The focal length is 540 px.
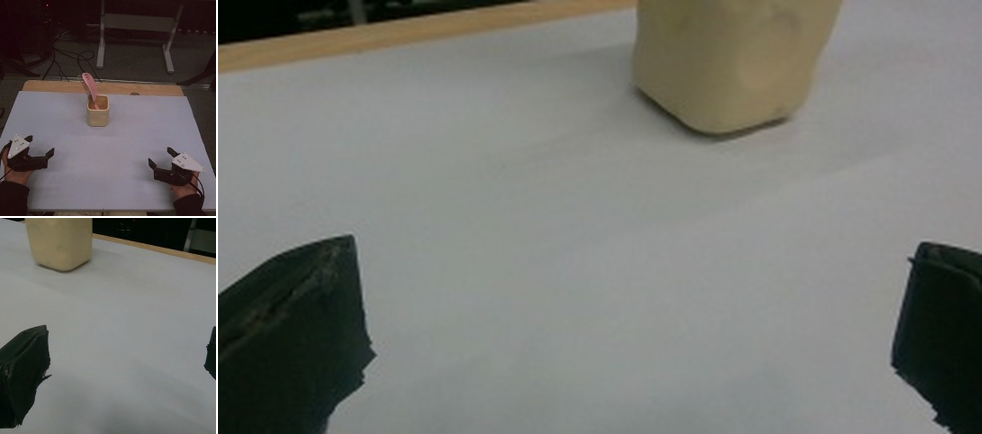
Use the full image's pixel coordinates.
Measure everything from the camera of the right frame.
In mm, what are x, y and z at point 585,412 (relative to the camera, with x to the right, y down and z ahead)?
(-5, 62, 169)

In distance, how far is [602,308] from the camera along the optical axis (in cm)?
20.2

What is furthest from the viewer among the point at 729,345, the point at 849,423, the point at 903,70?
the point at 903,70

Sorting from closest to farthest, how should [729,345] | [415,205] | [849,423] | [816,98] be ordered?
[849,423] → [729,345] → [415,205] → [816,98]

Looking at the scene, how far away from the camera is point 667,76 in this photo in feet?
0.970

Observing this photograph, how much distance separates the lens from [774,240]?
0.241m

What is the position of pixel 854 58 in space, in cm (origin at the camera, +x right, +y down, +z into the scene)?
(18.3, -11.4, 40.1)

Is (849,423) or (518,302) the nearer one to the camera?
(849,423)

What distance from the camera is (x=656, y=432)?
0.545 ft

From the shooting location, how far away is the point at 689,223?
245 millimetres

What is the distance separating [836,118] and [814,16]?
3.19 inches

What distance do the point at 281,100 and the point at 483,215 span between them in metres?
0.155

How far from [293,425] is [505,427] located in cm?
10.3

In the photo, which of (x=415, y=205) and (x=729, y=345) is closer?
(x=729, y=345)

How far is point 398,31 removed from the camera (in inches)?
16.87

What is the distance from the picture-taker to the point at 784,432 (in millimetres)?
170

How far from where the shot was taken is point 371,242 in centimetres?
21.8

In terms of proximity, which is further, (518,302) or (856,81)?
(856,81)

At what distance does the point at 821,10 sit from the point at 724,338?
0.566 ft

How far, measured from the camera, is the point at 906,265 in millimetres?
234

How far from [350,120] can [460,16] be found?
21.1cm

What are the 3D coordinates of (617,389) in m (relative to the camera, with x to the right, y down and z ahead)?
(0.006, 0.057, 0.176)

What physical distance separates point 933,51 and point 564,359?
396 millimetres
